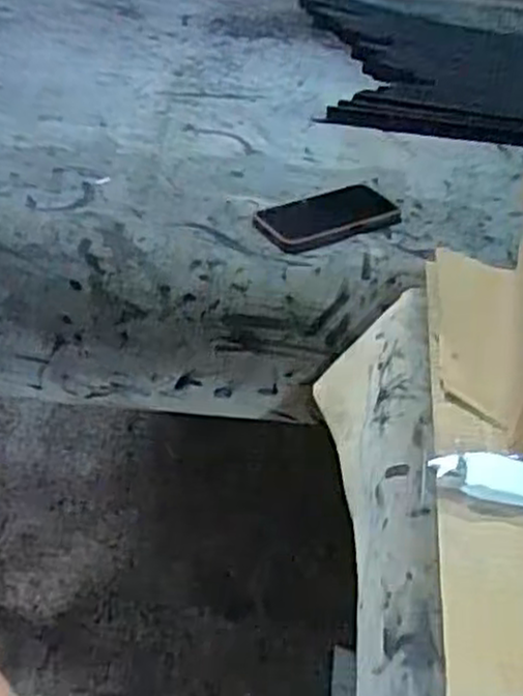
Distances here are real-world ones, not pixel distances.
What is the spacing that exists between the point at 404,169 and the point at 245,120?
0.760 feet

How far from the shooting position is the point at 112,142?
1.036 metres

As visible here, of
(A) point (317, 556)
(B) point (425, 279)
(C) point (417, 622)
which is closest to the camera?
(C) point (417, 622)

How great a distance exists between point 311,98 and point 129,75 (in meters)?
0.274

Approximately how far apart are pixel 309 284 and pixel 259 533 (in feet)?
2.726

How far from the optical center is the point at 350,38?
145.0 cm

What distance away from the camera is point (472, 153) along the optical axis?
1104mm

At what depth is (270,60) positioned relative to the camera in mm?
1318

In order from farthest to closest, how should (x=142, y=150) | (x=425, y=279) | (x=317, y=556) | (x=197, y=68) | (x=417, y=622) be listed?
1. (x=317, y=556)
2. (x=197, y=68)
3. (x=142, y=150)
4. (x=425, y=279)
5. (x=417, y=622)

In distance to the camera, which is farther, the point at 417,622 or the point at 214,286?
the point at 214,286

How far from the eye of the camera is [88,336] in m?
0.880

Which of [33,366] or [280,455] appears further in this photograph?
[280,455]

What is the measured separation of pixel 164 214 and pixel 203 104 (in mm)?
318

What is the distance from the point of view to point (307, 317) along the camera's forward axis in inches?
32.88

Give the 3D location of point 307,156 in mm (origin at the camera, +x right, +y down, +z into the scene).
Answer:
(60, -250, 1057)

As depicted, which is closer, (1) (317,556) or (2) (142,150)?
(2) (142,150)

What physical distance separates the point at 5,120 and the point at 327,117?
17.40 inches

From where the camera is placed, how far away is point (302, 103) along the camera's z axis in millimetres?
1198

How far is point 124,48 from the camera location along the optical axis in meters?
1.332

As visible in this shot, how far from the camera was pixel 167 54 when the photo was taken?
4.300 ft

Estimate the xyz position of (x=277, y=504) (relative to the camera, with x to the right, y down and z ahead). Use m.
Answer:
(0.030, 0.301, 1.576)

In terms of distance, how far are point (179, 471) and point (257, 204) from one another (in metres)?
0.825

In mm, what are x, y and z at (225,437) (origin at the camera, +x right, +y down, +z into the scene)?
(-72, 179, 1640)
